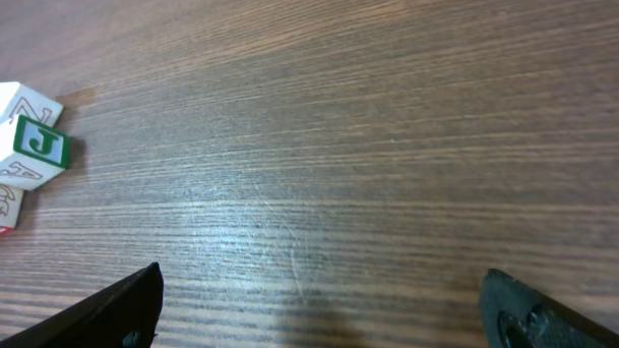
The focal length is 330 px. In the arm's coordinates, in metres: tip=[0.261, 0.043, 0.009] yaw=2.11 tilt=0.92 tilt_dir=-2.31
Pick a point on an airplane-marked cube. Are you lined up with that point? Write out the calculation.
Airplane-marked cube: at (35, 146)
Going straight down, the gripper lands at: (344, 290)
Error right in the picture ~ -0.185 m
Error up in the picture ~ 0.080 m
Picture right, in the arm's axes = (cos(yaw), sin(yaw)) = (cos(2.11), sin(2.11)) = (-0.513, 0.858)
Picture up, in the arm's axes = (-sin(yaw), cos(yaw)) = (-0.858, -0.513)
Move = error right * picture right + error up * picture up = -0.185 * (-0.513, 0.858) + 0.080 * (-0.858, -0.513) = (0.026, -0.200) m
New position = tip + move = (0.261, 0.043) + (0.026, -0.200) = (0.287, -0.157) m
Distance to move = sqrt(0.026**2 + (-0.200)**2) = 0.202 m
Lined up (within 0.02 m)? 0.202 >= 0.02, so no
